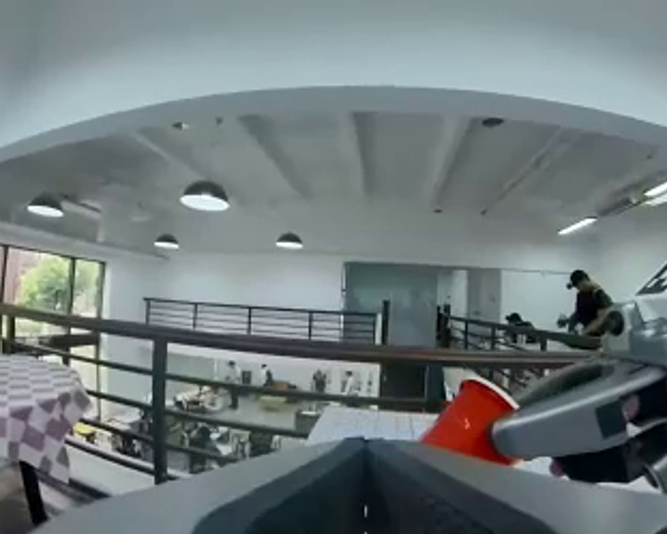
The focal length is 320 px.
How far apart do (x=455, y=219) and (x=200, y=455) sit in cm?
683.6

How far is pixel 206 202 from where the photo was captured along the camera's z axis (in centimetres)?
364.2

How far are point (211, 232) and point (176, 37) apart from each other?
6.391 meters

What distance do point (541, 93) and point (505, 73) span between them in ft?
0.664

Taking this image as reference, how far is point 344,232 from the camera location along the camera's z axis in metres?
7.336

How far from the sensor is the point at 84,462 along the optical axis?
157.7cm

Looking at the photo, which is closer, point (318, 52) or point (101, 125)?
point (318, 52)

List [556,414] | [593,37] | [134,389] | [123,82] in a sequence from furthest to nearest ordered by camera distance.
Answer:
[134,389] → [123,82] → [593,37] → [556,414]

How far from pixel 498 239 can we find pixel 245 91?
6.663 meters

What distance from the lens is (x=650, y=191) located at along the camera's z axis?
348.6 centimetres

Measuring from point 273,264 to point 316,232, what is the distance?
4.451 ft

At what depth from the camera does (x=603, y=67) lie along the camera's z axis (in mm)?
1256

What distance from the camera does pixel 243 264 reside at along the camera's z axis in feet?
26.053

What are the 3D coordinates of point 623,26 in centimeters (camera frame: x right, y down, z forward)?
(169.3, -148.9, 125.1)

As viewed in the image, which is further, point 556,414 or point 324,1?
point 324,1

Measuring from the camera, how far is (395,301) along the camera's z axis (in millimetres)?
7486

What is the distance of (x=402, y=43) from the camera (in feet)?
4.694

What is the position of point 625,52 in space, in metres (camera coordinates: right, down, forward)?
(1.630, -1.267, 1.241)

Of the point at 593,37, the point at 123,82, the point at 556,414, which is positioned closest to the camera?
the point at 556,414

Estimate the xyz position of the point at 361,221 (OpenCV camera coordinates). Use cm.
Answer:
(62.6, -103.2, 731.3)

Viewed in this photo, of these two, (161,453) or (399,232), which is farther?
(399,232)

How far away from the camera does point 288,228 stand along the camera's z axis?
7.546 m

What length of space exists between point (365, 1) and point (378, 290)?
645.6cm
